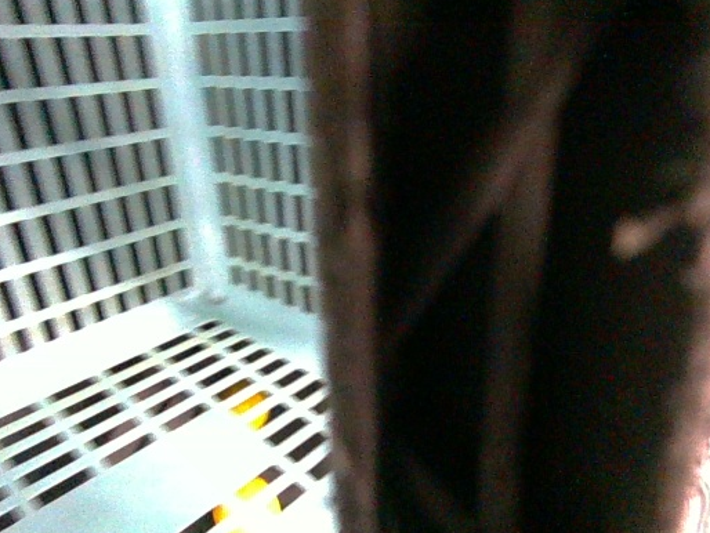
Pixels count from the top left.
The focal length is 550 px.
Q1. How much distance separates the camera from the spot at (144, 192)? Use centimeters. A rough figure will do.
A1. 33 centimeters or so.

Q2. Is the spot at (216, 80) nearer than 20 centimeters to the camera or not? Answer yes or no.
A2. No.

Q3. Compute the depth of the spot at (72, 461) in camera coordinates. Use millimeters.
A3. The camera is 272 millimeters from the spot at (72, 461).

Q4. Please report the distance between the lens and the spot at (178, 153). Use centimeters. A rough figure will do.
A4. Roughly 32 centimeters.

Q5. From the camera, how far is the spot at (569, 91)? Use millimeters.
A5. Maybe 67 millimeters.

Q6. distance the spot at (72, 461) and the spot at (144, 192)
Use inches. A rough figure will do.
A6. They're about 6 inches apart.

